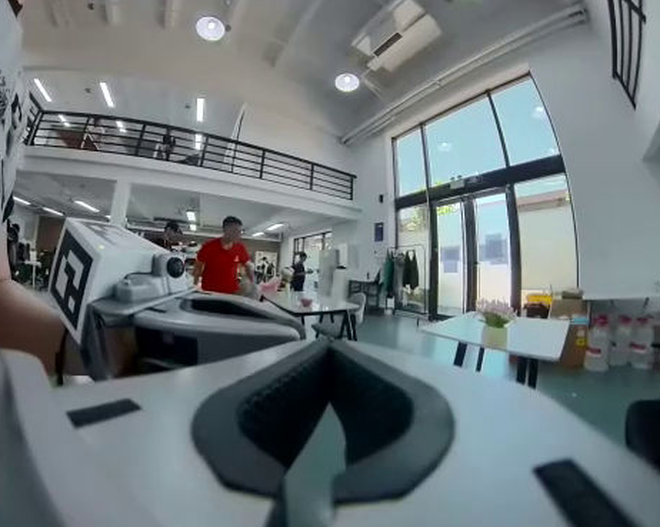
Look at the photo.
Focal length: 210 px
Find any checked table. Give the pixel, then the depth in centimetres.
The camera can't see the checked table from here.
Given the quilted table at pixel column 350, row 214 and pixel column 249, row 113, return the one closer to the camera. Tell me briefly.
The camera can't see the quilted table from here.
How far does the camera sit from the table at pixel column 517, row 332? Use a full sentence.
Seen from the camera, the table at pixel column 517, row 332 lies at a depth of 91 centimeters.
